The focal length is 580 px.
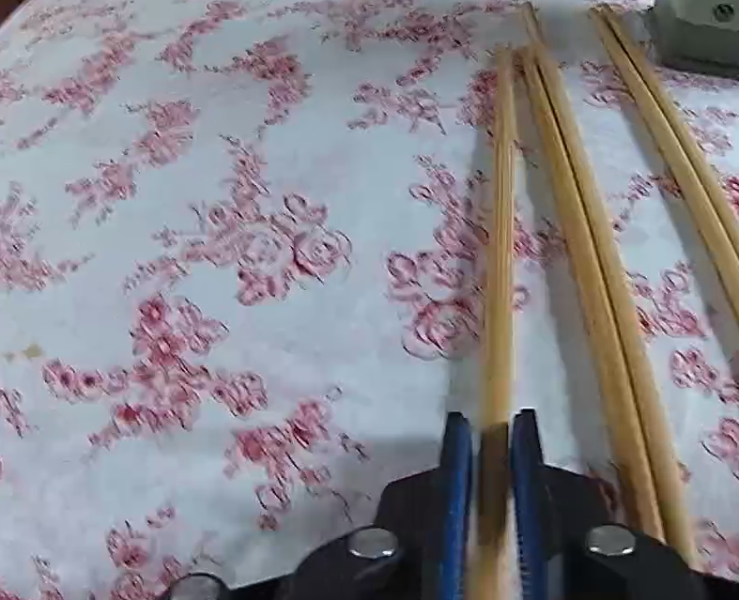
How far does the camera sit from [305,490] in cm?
12.6

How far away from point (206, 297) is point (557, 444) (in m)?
0.102

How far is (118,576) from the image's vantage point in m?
0.118

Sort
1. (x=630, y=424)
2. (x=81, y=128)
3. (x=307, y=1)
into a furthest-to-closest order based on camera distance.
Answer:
(x=307, y=1) → (x=81, y=128) → (x=630, y=424)

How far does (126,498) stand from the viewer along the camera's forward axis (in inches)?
5.08

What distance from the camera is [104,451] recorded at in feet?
0.448

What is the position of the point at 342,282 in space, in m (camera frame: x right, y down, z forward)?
(-0.008, -0.005, 0.159)

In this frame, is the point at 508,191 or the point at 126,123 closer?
the point at 508,191

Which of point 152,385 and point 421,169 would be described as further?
point 421,169

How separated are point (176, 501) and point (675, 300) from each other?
0.458 ft

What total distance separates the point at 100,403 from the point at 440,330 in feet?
0.310

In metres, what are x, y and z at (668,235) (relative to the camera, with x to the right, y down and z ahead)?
(0.088, -0.019, 0.155)

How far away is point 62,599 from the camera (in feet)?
0.375

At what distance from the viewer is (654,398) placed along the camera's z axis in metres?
0.123

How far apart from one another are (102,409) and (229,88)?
0.139 metres

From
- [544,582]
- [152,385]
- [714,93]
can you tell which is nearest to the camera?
[544,582]

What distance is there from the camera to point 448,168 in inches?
7.09

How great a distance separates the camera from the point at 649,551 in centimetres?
6.9

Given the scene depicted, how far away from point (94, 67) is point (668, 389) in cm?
28.4

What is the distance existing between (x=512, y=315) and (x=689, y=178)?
7.9 cm

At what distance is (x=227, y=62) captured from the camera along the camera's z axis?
0.235 metres

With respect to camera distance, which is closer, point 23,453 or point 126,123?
point 23,453

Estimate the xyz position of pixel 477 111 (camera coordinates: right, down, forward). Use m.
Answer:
(0.037, -0.067, 0.197)
